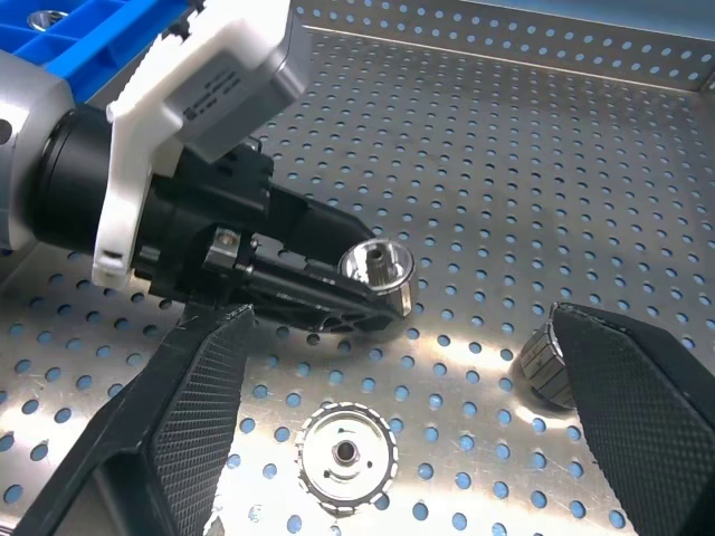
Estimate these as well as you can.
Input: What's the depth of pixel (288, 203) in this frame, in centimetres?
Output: Approximately 21.5 centimetres.
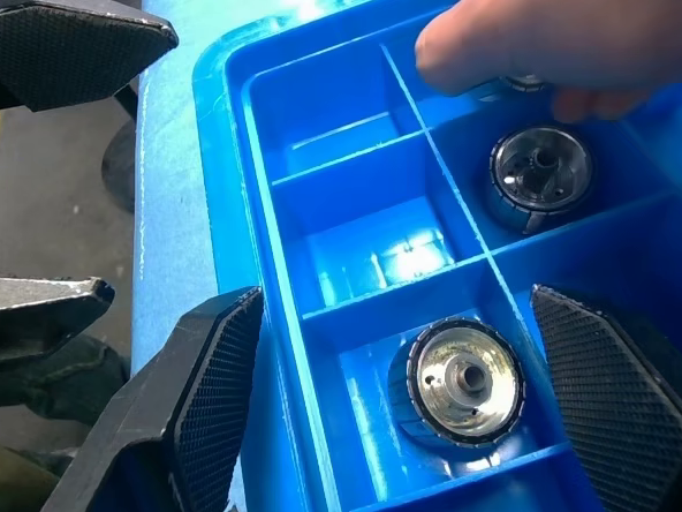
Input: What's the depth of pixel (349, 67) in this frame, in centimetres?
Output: Approximately 17.5 centimetres.
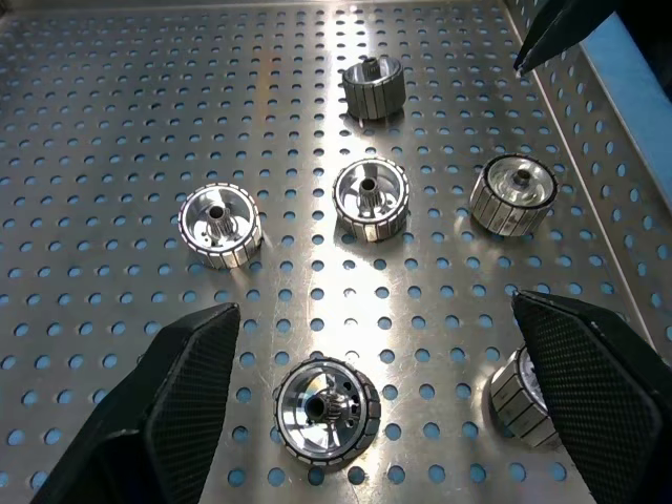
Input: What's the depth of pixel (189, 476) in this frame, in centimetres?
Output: Approximately 7.1 centimetres.
